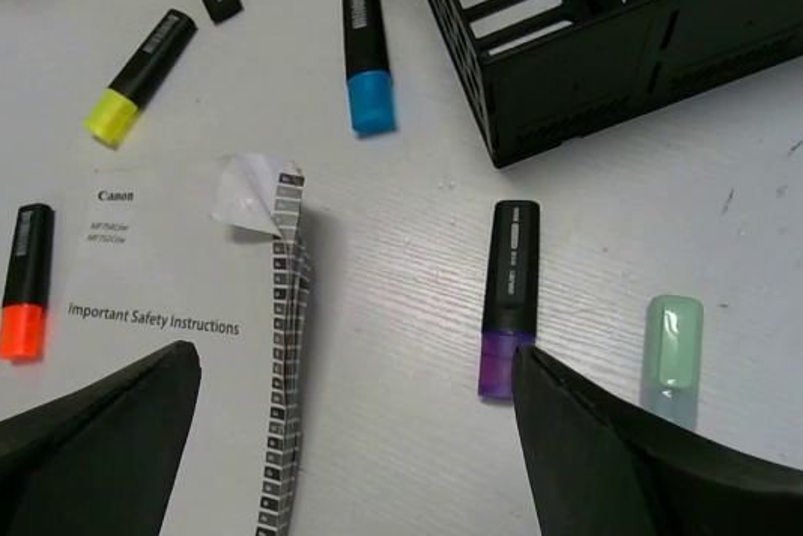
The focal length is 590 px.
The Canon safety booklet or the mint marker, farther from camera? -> the Canon safety booklet
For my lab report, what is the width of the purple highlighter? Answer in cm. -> approximately 2.6 centimetres
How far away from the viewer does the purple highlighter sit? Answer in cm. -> approximately 30.0 centimetres
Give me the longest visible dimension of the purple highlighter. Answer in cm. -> approximately 10.6 centimetres
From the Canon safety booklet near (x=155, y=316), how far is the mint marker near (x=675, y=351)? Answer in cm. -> approximately 28.7 centimetres
